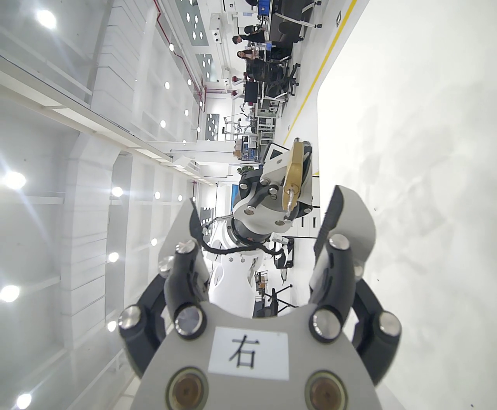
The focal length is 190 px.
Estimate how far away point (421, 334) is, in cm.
18.4
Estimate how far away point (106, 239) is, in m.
3.04
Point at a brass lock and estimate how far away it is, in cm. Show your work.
Pixel: (294, 171)
Opposite edges: (288, 211), (299, 141)
Apparent size = √((299 - 288)² + (211 - 141)²) = 71 px
True size ≈ 5.5 cm
Depth = focal length · true size / apparent size = 190 · 5.5 / 71 = 14.7 cm
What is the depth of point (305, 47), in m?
3.13
